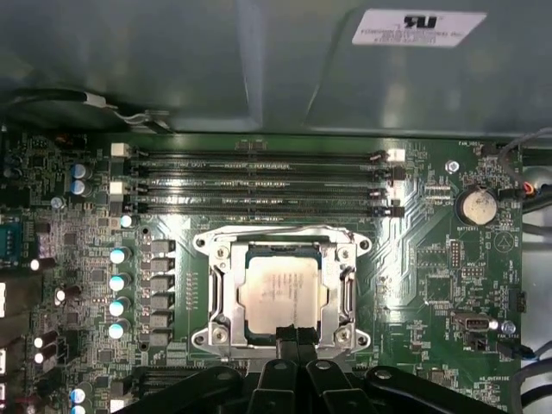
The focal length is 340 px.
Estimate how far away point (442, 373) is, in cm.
20.0
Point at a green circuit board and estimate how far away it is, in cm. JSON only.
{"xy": [413, 259], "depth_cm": 20.1}
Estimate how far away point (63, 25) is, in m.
0.097
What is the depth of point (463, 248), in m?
0.202
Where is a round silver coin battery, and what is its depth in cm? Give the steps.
Position in the image: (474, 204)
Endpoints: (457, 207), (498, 207)
Span in pixels = 498 - 457 = 41 px
Real span ≈ 2.4 cm
Distance from the camera = focal length × real span / span in pixels = 340 × 2.4 / 41 = 19.9 cm
